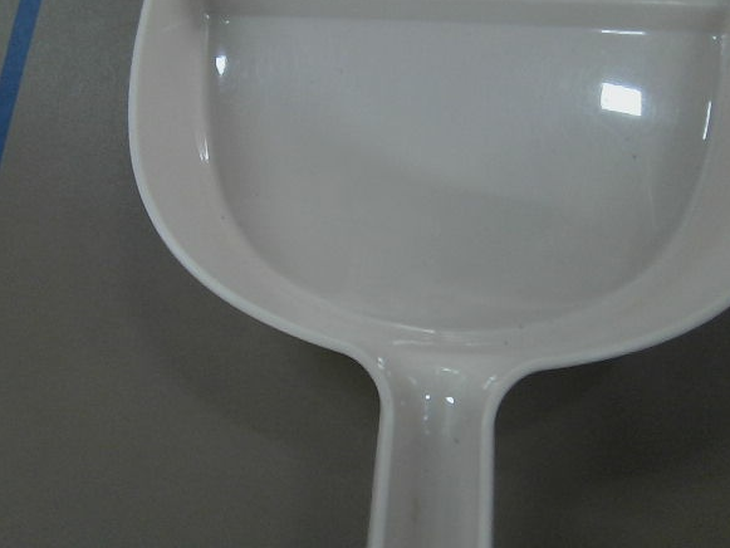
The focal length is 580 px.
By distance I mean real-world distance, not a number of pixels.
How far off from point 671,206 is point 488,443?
12.5cm

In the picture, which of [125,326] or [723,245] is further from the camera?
[125,326]

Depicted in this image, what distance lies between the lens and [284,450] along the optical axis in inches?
8.61

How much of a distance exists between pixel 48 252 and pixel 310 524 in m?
0.15

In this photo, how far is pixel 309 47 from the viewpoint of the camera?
0.24m

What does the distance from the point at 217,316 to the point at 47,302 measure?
7.2cm

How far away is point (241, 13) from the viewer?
244 mm

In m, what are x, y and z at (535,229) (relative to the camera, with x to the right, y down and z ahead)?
(0.065, -0.017, 0.222)

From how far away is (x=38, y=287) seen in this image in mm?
237

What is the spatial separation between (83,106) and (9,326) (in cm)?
9.6

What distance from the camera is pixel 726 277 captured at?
16.7 centimetres

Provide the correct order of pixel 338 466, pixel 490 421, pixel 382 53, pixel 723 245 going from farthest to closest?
pixel 382 53, pixel 338 466, pixel 723 245, pixel 490 421

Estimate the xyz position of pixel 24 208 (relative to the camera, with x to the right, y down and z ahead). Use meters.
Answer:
(-0.142, -0.028, 0.243)

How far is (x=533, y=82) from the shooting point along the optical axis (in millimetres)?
231

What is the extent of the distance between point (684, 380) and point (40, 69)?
28.8 centimetres

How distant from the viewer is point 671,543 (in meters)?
0.20

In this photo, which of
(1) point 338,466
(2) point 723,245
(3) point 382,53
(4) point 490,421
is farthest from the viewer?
(3) point 382,53

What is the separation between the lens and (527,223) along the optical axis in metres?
0.22

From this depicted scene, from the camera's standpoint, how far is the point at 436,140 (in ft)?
0.76

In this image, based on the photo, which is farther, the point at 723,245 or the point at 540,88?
the point at 540,88

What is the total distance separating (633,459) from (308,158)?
16.5 centimetres

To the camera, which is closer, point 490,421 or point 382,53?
point 490,421

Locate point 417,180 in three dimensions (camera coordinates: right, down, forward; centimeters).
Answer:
(2.1, -3.7, 22.9)
